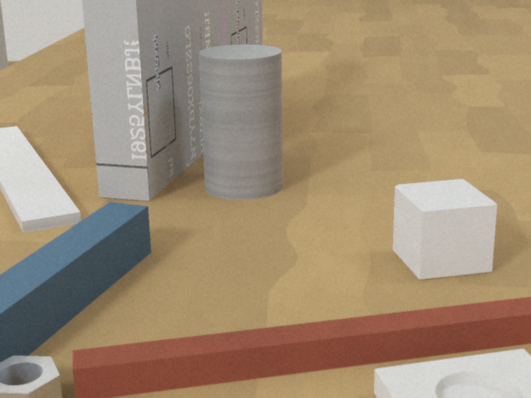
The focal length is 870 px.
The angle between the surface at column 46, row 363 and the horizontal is 0°.
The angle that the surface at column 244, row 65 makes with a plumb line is 0°.
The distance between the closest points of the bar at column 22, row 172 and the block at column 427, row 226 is 13.5 centimetres.
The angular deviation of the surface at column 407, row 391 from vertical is 90°.
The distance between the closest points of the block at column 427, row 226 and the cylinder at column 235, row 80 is 8.3 centimetres.
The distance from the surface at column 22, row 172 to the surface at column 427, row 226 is 21.6 centimetres.
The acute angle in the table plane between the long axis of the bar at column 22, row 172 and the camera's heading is 24°.
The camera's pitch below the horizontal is 20°.
